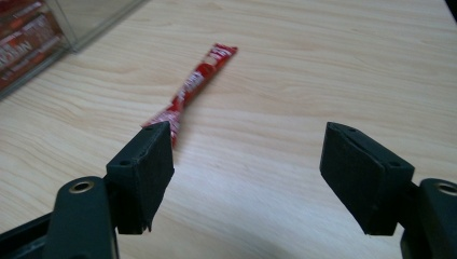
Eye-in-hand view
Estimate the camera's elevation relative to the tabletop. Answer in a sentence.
The camera is at 144 millimetres.

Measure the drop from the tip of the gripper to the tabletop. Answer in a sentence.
The tips are 53 millimetres up.

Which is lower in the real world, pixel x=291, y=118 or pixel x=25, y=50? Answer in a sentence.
Pixel x=291, y=118 is lower.

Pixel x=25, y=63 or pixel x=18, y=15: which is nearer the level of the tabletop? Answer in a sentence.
Pixel x=25, y=63 is lower.

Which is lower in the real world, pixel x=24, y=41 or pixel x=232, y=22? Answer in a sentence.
Pixel x=232, y=22 is lower.

